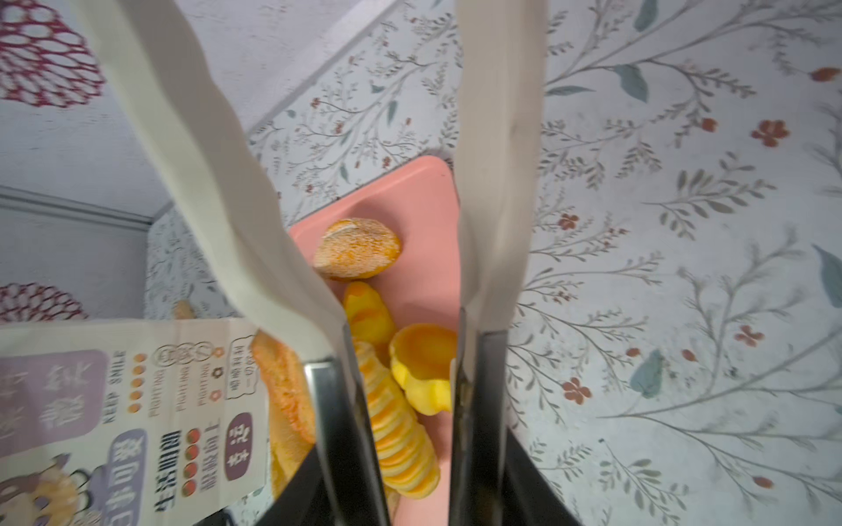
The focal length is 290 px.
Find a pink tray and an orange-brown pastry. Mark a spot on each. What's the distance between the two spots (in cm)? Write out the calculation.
Pink tray: at (410, 200), depth ≈ 32.9 cm
Orange-brown pastry: at (358, 250), depth ≈ 29.9 cm
Gap across the image ≈ 7.5 cm
Depth gap = 32.9 − 29.9 = 3.0 cm
Distance = √(gap across the image² + depth gap²) = √(7.5² + 3.0²) = 8.1 cm
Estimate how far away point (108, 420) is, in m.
0.289
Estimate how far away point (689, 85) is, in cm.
21.8
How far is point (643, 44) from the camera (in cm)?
23.6
